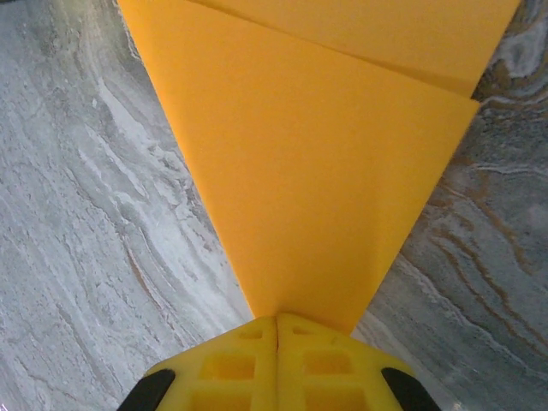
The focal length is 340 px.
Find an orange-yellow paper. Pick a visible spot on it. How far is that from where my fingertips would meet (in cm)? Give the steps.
Where the fingertips would meet: pixel (278, 332), depth ~ 9.3 cm
Orange-yellow paper: pixel (318, 150), depth ~ 7.5 cm
Forward = object depth - fingertip depth = 7.5 - 9.3 = -1.8 cm
Right of the fingertips ~ 0.9 cm
Down from the fingertips ~ -4.8 cm
Distance = sqrt(forward**2 + right**2 + down**2) = sqrt((-1.8)**2 + 0.9**2 + (-4.8)**2) = 5.2 cm
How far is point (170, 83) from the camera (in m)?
0.09
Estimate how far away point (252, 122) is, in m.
0.08
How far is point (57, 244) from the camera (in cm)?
13.5
